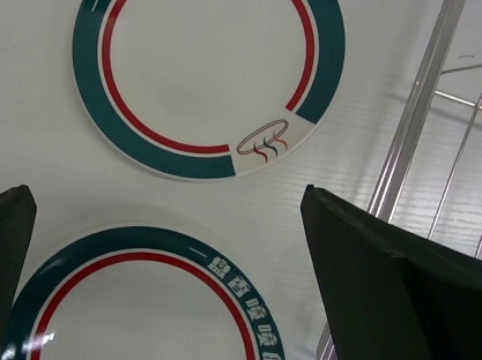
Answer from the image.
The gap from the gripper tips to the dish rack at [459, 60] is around 28.1cm.
